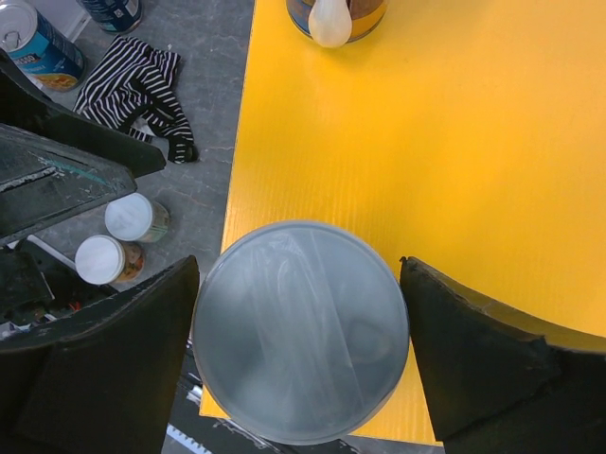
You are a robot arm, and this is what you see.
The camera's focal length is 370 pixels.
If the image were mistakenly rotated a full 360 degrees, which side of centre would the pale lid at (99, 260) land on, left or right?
Left
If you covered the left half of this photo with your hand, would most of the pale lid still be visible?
No
